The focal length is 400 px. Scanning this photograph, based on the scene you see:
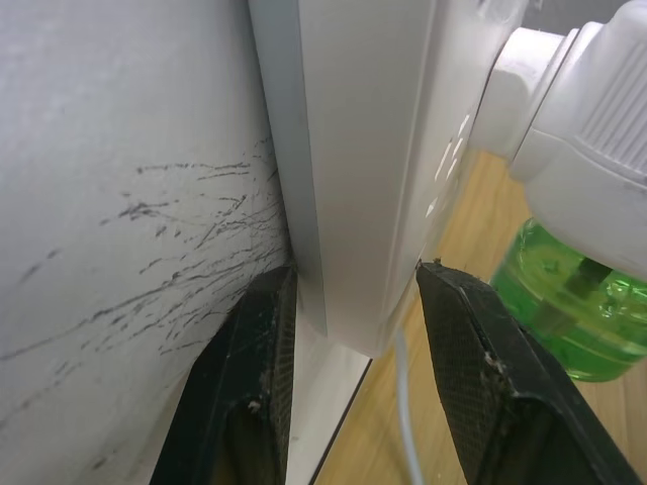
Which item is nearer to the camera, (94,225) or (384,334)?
(94,225)

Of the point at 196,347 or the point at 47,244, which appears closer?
the point at 47,244

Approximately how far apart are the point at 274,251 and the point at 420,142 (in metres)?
0.044

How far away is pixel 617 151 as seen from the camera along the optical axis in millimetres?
77

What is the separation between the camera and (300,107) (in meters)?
0.064

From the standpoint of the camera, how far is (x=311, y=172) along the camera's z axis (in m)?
0.073

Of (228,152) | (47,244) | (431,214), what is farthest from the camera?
(431,214)

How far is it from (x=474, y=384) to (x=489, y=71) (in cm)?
6.1

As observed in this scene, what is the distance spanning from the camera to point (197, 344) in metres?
0.082

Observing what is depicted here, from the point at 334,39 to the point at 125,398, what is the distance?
0.067 m

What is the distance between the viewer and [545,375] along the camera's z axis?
0.197 ft

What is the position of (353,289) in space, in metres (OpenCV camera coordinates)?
(0.008, 0.012, 0.097)

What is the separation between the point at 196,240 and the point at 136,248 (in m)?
0.012

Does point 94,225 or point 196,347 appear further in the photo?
point 196,347

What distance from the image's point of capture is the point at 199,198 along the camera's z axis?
0.069m

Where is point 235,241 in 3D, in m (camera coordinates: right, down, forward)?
(-0.017, 0.001, 0.082)

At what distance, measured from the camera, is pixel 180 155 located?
0.062m

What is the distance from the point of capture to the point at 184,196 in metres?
0.066

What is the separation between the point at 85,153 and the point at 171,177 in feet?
0.043

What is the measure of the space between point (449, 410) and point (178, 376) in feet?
0.182

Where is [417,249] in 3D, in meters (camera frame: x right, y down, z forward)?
(0.024, 0.003, 0.097)

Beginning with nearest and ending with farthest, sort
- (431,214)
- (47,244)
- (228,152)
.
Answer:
(47,244) → (228,152) → (431,214)

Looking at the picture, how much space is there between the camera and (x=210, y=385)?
0.203 feet
